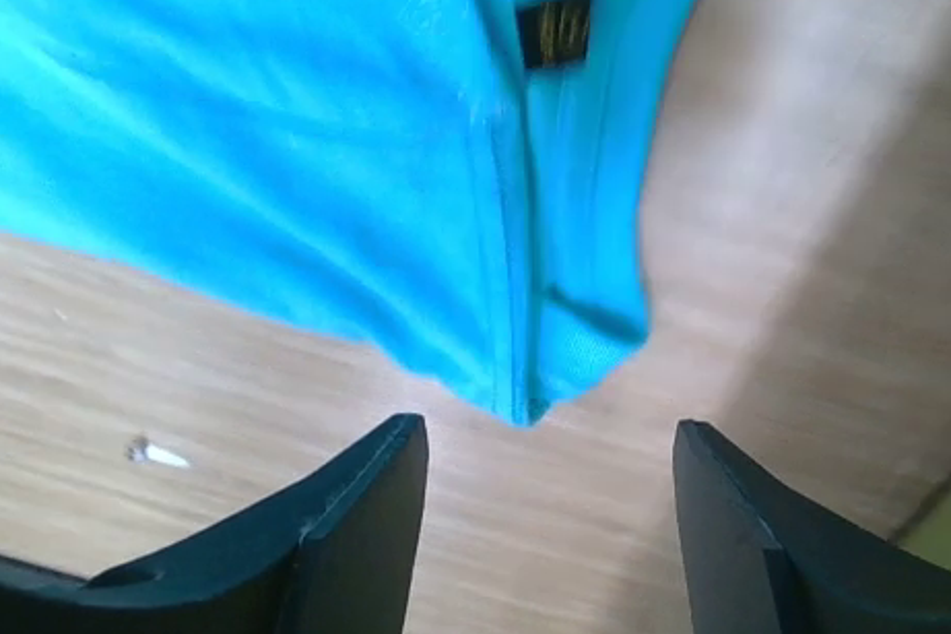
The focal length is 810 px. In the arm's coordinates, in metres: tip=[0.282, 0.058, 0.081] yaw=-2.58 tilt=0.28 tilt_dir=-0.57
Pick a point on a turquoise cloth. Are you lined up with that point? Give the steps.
Turquoise cloth: at (219, 65)
Going straight down, the gripper lands at: (581, 252)
Offset right in the picture: about -0.084 m
Offset up in the picture: about 0.043 m
Picture right, in the arm's axes = (cos(yaw), sin(yaw)) = (cos(-2.58), sin(-2.58)) = (-0.846, -0.533)
Picture up, in the arm's axes = (-sin(yaw), cos(yaw)) = (0.533, -0.846)
Move = offset right * picture right + offset up * picture up = -0.084 * (-0.846, -0.533) + 0.043 * (0.533, -0.846) = (0.094, 0.008) m
Target = tip + move = (0.282, 0.058) + (0.094, 0.008) = (0.376, 0.066) m
Distance to move = sqrt(0.094^2 + 0.008^2) = 0.094 m
Lined up (within 0.02 m)? 0.094 >= 0.02, so no
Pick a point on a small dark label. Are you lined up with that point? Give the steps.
Small dark label: at (553, 27)
Going straight down, the gripper lands at: (581, 252)
Offset right in the picture: about -0.006 m
Offset up in the picture: about 0.056 m
Picture right, in the arm's axes = (cos(yaw), sin(yaw)) = (cos(-2.58), sin(-2.58)) = (-0.846, -0.533)
Picture up, in the arm's axes = (-sin(yaw), cos(yaw)) = (0.533, -0.846)
Move = offset right * picture right + offset up * picture up = -0.006 * (-0.846, -0.533) + 0.056 * (0.533, -0.846) = (0.035, -0.044) m
Target = tip + move = (0.282, 0.058) + (0.035, -0.044) = (0.317, 0.014) m
Distance to move = sqrt(0.035^2 + (-0.044)^2) = 0.056 m
Lined up (within 0.02 m)? 0.056 >= 0.02, so no
